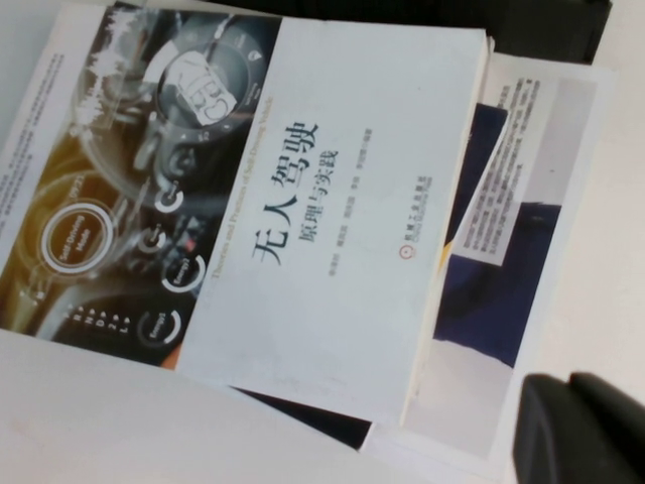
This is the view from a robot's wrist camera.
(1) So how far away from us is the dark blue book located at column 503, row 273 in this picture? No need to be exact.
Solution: Around 12 inches
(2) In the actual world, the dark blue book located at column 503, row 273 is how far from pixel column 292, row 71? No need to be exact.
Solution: Around 6 inches
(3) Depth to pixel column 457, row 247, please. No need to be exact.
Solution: Around 12 inches
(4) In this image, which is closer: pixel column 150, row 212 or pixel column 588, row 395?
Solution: Pixel column 588, row 395
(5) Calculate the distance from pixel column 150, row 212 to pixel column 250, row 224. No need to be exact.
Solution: Around 2 inches
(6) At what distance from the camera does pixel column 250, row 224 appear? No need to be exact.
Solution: Around 12 inches
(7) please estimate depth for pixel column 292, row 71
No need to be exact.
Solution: Around 13 inches
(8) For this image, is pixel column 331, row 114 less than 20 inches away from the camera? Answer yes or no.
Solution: Yes
